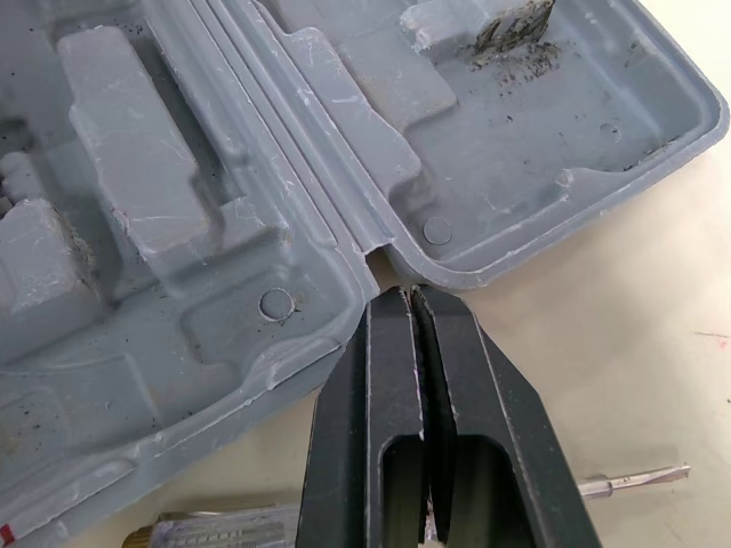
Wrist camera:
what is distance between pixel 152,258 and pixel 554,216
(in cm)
9.7
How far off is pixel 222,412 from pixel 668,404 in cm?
12.6
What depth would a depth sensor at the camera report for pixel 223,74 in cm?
11.9
